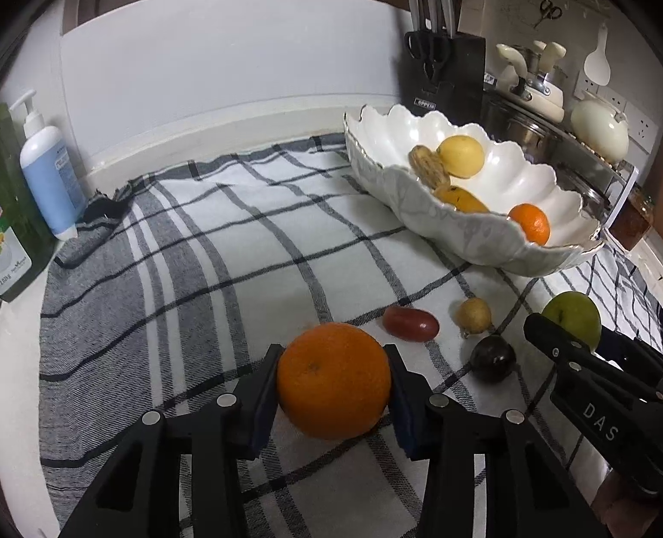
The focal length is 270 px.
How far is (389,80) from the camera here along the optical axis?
38.3 cm

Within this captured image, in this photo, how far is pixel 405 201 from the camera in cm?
16.1

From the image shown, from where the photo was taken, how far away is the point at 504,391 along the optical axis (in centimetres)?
12.5

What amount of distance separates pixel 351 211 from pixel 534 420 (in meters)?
0.218

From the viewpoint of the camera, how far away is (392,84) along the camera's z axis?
0.394 m

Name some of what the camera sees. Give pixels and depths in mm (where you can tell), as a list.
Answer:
- checked cloth [206,271]: 173 mm
- pump bottle [50,172]
- green bottle [9,207]

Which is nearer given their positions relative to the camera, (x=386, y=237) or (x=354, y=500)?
(x=354, y=500)

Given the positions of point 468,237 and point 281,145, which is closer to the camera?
point 468,237

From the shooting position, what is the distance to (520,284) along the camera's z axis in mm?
189

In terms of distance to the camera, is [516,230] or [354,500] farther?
[516,230]

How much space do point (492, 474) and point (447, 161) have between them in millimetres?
313

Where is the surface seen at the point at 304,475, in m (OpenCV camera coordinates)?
(-0.013, 0.095, 0.094)

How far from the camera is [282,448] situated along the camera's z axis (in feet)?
0.337

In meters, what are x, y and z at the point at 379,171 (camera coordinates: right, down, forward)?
(0.032, -0.066, 0.170)

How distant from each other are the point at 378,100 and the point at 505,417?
48.9 cm

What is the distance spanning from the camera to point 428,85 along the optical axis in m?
0.337

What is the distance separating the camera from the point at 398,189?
15.8 centimetres

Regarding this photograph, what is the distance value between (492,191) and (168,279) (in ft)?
1.202
